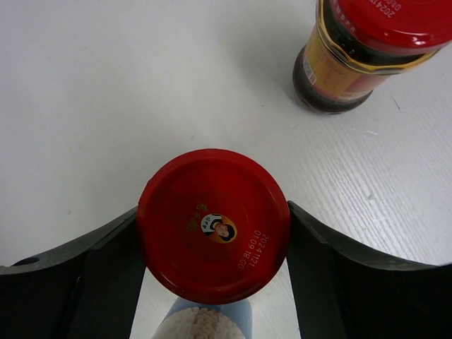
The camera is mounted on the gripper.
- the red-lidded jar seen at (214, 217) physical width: 6 centimetres
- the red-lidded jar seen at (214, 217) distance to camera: 11 centimetres
